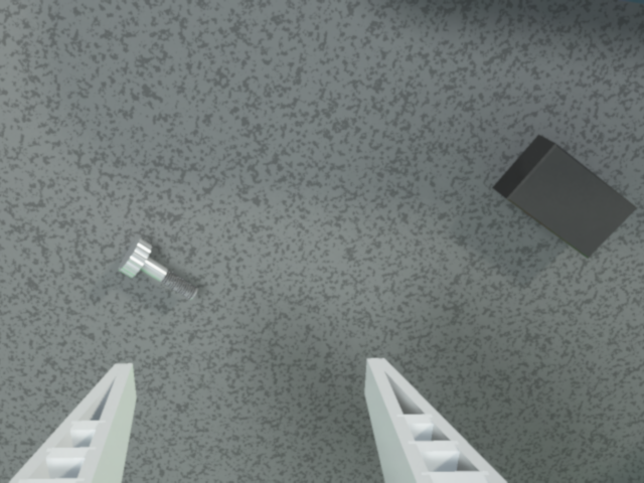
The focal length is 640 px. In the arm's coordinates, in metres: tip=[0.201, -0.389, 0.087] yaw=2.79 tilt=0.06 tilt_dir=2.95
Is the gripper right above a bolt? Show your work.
Bolt: pixel (153, 269)
Going straight down, the gripper lands at: (231, 226)
Gap right in the picture ~ -0.025 m
Gap up in the picture ~ -0.010 m
Picture right, in the arm's axes = (cos(yaw), sin(yaw)) = (cos(2.79), sin(2.79)) = (-0.939, 0.344)
Picture up, in the arm's axes = (-sin(yaw), cos(yaw)) = (-0.344, -0.939)
Move = gap right * picture right + gap up * picture up = -0.025 * (-0.939, 0.344) + (-0.010) * (-0.344, -0.939) = (0.027, 0.001) m
New position = tip + move = (0.201, -0.389) + (0.027, 0.001) = (0.228, -0.388) m
Length of the move = sqrt(0.027**2 + 0.001**2) = 0.027 m
Lined up (within 0.02 m)? 0.027 >= 0.02, so no
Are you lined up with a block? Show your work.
Block: pixel (564, 196)
Going straight down, the gripper lands at: (231, 226)
Gap right in the picture ~ 0.101 m
Gap up in the picture ~ 0.009 m
Picture right, in the arm's axes = (cos(yaw), sin(yaw)) = (cos(2.79), sin(2.79)) = (-0.939, 0.344)
Picture up, in the arm's axes = (-sin(yaw), cos(yaw)) = (-0.344, -0.939)
Move = gap right * picture right + gap up * picture up = 0.101 * (-0.939, 0.344) + 0.009 * (-0.344, -0.939) = (-0.098, 0.026) m
New position = tip + move = (0.201, -0.389) + (-0.098, 0.026) = (0.103, -0.363) m
Length of the move = sqrt((-0.098)**2 + 0.026**2) = 0.101 m
Lined up (within 0.02 m)? 0.101 >= 0.02, so no
